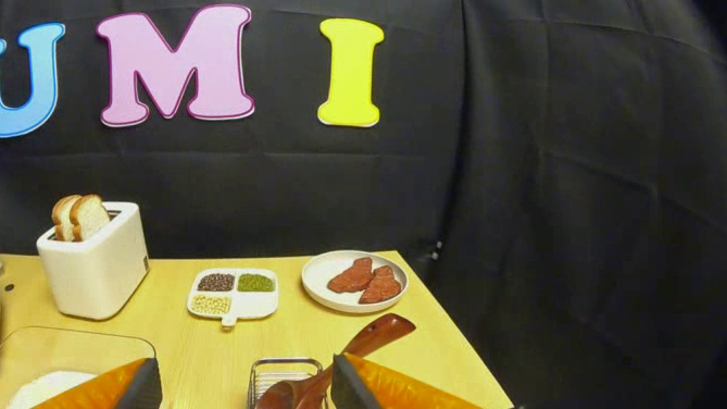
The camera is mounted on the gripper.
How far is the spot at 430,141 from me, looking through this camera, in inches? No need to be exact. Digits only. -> 38
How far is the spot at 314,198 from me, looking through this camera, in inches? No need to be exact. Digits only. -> 35
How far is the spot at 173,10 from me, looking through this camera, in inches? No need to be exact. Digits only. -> 23
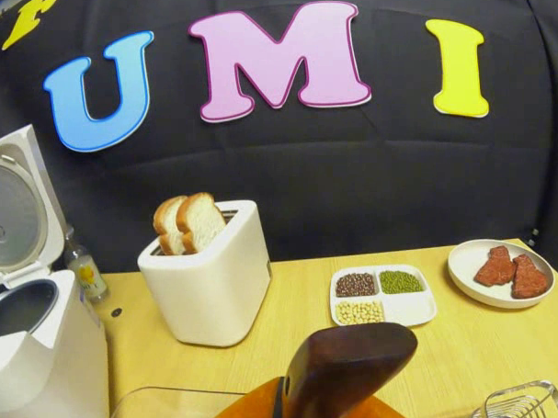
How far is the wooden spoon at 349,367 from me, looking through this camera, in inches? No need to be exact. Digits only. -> 2
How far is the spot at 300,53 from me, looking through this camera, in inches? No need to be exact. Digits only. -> 22
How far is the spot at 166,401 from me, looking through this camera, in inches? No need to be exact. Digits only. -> 11
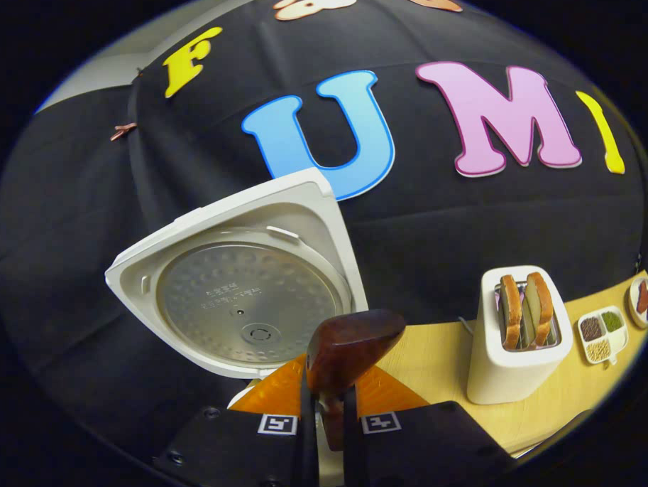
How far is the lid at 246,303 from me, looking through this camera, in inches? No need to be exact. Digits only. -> 7
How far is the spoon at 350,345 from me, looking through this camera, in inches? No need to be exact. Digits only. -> 3
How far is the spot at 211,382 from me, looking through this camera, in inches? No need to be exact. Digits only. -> 28
